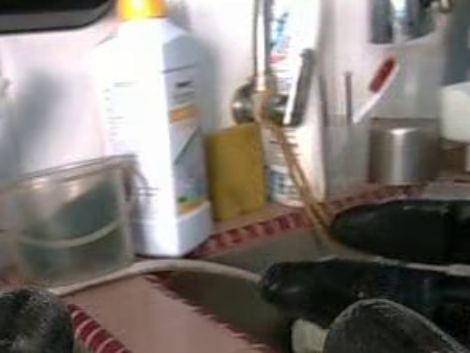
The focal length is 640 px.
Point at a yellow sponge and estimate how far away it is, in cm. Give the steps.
Pixel: (233, 148)
Endpoints: (232, 127), (238, 214)
Apparent size = √((238 - 232)² + (214 - 127)²) = 87 px
Physical size ≈ 8.8 cm
Depth = focal length × physical size / apparent size = 640 × 8.8 / 87 = 64.7 cm
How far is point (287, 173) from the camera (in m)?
0.665
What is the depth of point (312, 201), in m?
0.663
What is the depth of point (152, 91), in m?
0.523
